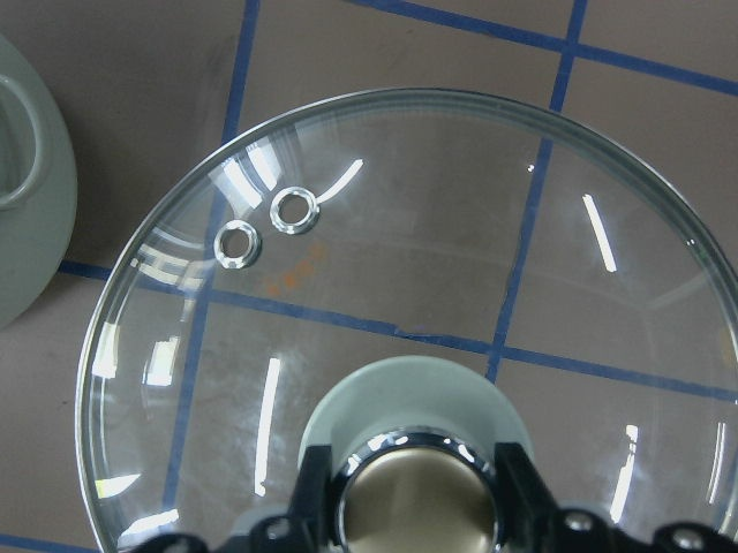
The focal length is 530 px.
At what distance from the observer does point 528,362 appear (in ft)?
1.417

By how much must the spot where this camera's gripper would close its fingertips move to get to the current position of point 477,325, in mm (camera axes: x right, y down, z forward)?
(68, -19, 254)

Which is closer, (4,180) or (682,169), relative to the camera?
(4,180)

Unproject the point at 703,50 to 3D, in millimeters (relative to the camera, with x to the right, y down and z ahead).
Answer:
(250, -170, 403)

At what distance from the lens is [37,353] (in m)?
0.417

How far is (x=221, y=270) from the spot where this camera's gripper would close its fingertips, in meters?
0.121

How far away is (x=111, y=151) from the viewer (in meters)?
0.397

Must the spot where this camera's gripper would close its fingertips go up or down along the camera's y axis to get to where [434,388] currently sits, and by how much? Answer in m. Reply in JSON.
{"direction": "up", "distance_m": 0.027}

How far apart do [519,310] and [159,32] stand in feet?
1.120

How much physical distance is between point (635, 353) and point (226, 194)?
31.8cm

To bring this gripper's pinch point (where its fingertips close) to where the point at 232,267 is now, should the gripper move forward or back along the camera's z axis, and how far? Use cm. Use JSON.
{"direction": "forward", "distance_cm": 7.3}

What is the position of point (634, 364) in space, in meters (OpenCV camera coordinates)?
(0.189, 0.067, 0.389)

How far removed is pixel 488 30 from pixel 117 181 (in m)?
0.299

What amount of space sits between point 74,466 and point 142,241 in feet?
1.090

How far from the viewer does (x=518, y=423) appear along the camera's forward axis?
0.154 m

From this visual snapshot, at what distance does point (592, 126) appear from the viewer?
0.409 meters

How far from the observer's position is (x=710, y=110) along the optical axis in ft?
1.347

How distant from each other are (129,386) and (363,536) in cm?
12.2

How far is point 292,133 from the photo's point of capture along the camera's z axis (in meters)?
0.204

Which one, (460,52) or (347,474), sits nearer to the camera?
(347,474)

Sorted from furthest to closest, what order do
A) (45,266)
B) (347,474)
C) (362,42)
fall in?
(362,42), (45,266), (347,474)

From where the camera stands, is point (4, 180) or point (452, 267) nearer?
point (4, 180)

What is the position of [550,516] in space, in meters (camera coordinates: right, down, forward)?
(0.037, 0.052, 0.114)

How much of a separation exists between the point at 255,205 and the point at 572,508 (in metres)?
0.161

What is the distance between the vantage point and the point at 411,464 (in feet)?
0.430

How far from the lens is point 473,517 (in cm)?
12.9

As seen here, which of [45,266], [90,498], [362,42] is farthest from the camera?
[362,42]
